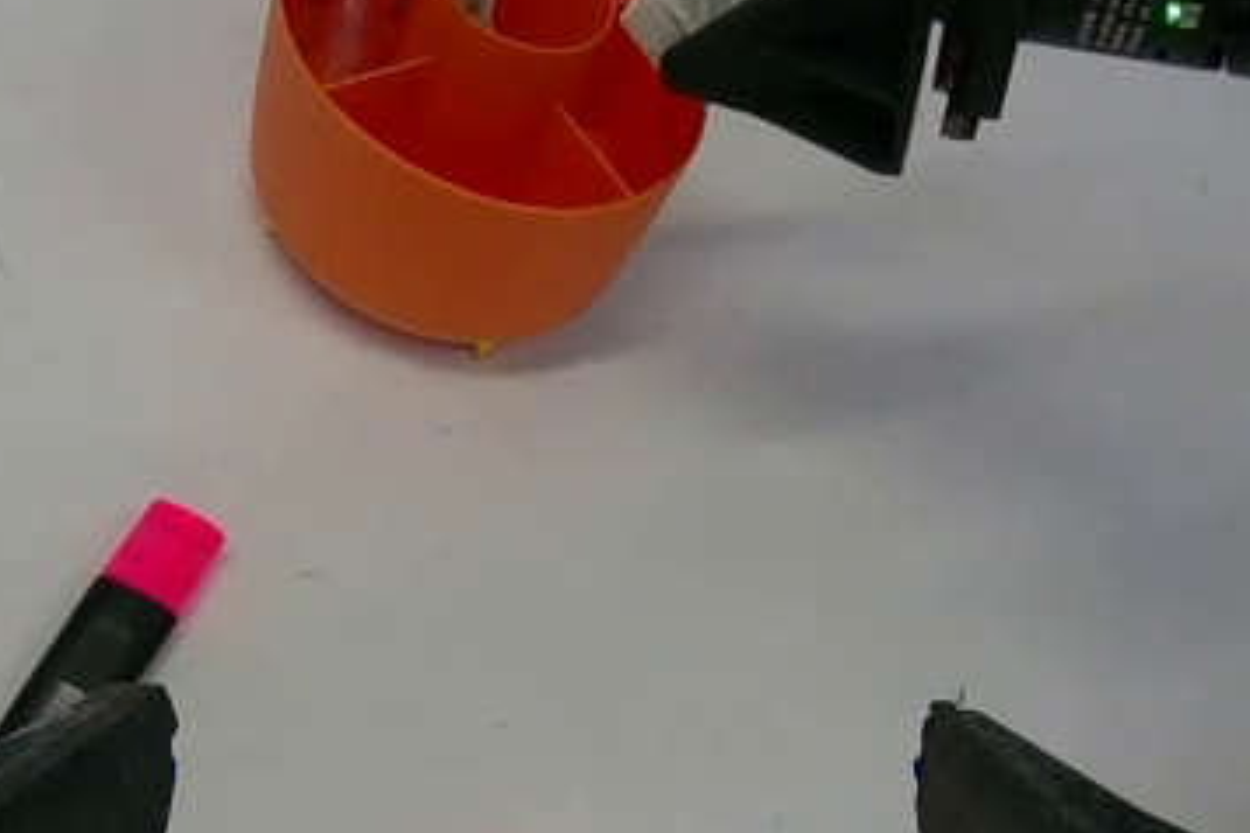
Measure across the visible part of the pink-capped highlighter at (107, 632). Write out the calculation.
Physical span ≈ 2.7 cm
Opposite edges: (74, 610), (152, 663)
Span in the image = √((152 − 74)² + (663 − 610)²) = 94 px
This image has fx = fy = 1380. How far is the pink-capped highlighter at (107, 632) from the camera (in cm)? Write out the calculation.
Depth = focal length × physical span / span in the image = 1380 × 2.7 / 94 = 39.6 cm
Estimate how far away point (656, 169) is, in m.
0.485
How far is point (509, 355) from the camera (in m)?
0.515
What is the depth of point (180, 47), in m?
0.526
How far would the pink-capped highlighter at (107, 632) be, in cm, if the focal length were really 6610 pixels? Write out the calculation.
Depth = focal length × physical span / span in the image = 6610 × 2.7 / 94 = 189.9 cm
